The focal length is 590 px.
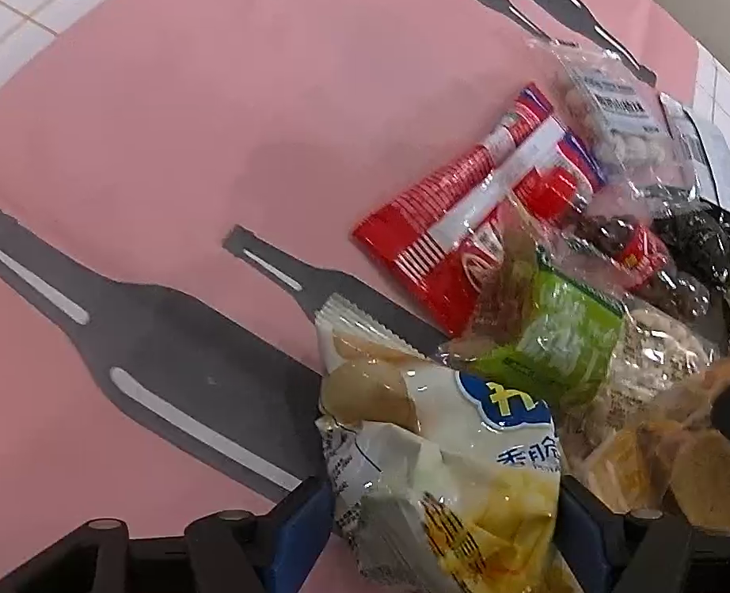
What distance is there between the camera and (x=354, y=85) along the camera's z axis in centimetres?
23.9

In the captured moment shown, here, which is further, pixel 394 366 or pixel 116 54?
pixel 116 54

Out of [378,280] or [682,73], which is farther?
[682,73]

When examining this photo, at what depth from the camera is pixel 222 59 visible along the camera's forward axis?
0.220 m

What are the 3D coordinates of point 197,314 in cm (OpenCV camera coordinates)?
(-5.3, 0.5, 18.2)

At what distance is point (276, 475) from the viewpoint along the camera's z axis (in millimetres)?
173

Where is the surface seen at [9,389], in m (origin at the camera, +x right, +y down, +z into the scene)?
(-0.107, 0.025, 0.152)

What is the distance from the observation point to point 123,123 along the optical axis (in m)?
0.196

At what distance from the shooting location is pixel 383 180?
0.227 metres

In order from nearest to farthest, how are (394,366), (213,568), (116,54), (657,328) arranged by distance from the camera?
1. (213,568)
2. (394,366)
3. (116,54)
4. (657,328)

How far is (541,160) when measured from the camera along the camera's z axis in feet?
0.822

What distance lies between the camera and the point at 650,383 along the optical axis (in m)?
0.216

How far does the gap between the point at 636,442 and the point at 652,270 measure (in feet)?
0.296

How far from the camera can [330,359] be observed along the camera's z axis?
5.65 inches

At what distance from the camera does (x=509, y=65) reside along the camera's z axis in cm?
28.1

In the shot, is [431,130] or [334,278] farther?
[431,130]

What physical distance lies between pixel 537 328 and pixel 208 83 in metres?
0.152

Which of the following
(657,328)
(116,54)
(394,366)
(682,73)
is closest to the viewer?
(394,366)

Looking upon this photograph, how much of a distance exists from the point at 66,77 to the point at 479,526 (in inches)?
8.10

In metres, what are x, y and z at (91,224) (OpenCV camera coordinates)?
(-0.090, -0.025, 0.179)

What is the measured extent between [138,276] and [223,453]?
0.202ft

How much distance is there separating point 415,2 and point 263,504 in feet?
0.792

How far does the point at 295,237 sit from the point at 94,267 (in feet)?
0.229
